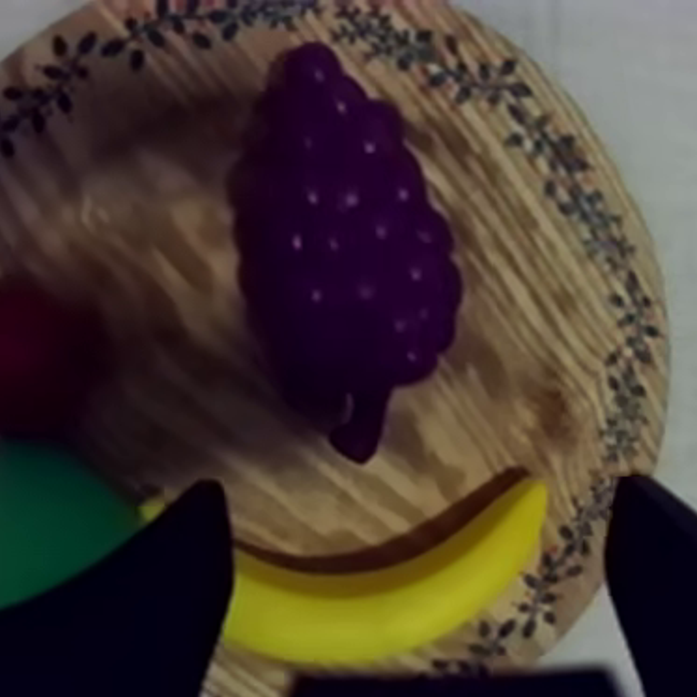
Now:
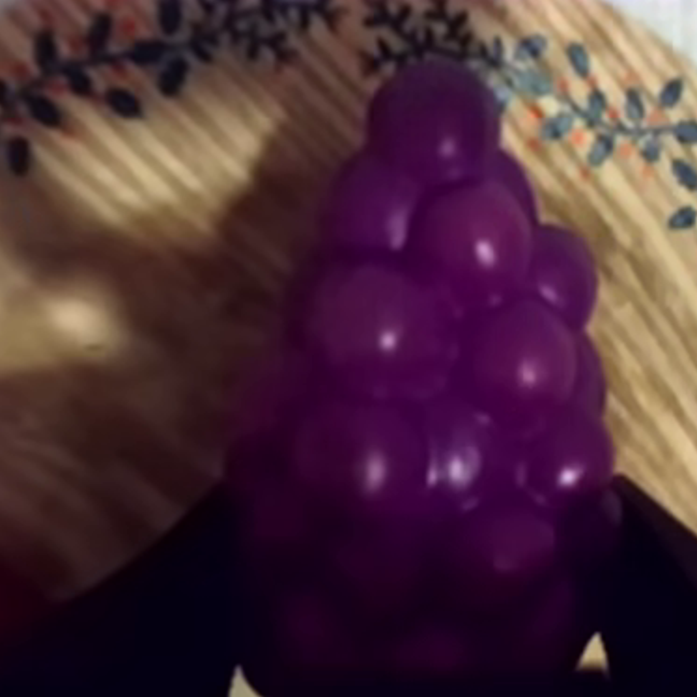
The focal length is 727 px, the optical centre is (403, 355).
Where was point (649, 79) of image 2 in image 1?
[494, 58]
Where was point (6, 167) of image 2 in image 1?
[128, 65]
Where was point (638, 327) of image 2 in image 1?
[486, 206]
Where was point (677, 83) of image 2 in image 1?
[512, 61]
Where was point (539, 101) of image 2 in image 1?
[426, 65]
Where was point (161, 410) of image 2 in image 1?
[191, 218]
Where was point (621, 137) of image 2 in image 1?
[475, 89]
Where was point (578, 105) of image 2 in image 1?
[450, 69]
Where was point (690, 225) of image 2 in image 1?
[519, 144]
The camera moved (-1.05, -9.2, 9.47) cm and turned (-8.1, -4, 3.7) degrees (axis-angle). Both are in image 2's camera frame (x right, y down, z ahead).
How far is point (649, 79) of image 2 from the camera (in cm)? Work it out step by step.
Match in image 1: (494, 58)
Lens distortion: too large to triangulate
Depth by eye ≈ 14.7 cm
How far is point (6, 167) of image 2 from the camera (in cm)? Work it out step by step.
Match in image 1: (128, 65)
Lens distortion: too large to triangulate
Depth by eye ≈ 12.6 cm
